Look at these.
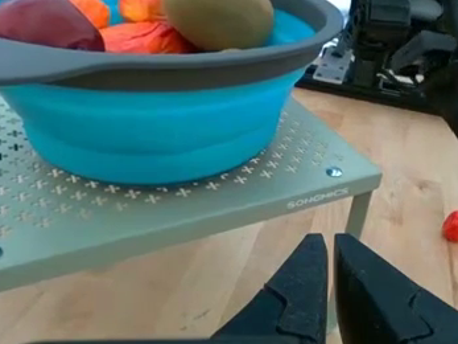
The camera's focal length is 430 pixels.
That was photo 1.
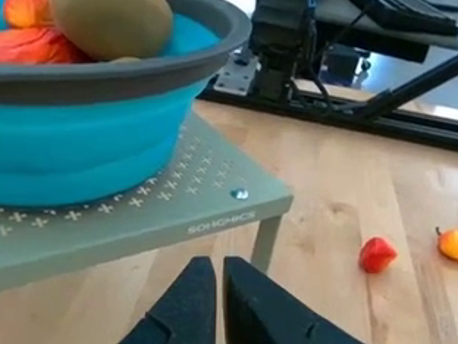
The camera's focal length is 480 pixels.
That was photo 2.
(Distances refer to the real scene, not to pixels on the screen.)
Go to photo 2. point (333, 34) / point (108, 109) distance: 0.97 m
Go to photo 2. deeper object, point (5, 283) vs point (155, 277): point (155, 277)
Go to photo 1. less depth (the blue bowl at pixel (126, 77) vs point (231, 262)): the blue bowl at pixel (126, 77)
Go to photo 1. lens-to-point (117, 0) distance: 0.30 m
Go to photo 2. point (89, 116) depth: 0.16 m
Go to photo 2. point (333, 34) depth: 1.06 m
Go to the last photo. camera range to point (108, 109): 0.16 m
